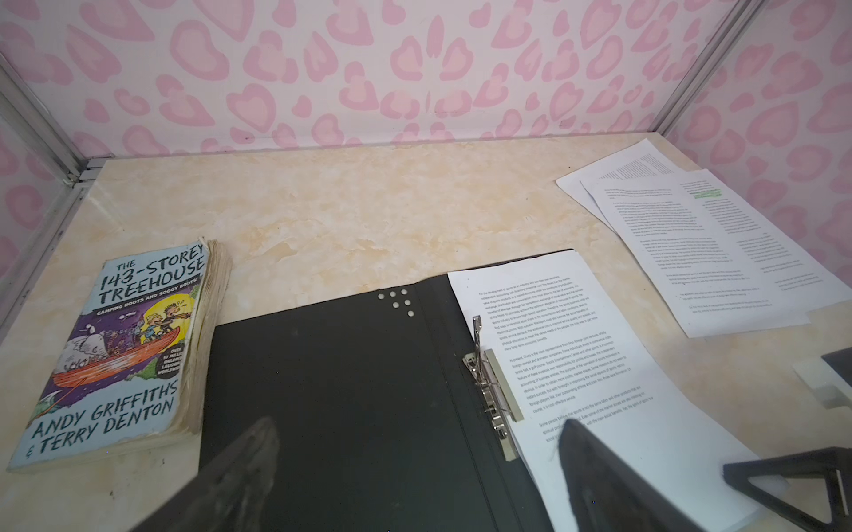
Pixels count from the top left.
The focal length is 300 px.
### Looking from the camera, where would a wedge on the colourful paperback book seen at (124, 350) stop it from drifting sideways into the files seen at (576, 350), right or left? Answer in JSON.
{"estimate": "right"}

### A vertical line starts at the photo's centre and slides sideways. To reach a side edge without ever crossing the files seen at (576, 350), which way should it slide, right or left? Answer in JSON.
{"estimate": "left"}

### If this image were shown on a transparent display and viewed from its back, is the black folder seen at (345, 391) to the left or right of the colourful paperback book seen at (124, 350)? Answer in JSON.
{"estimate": "left"}

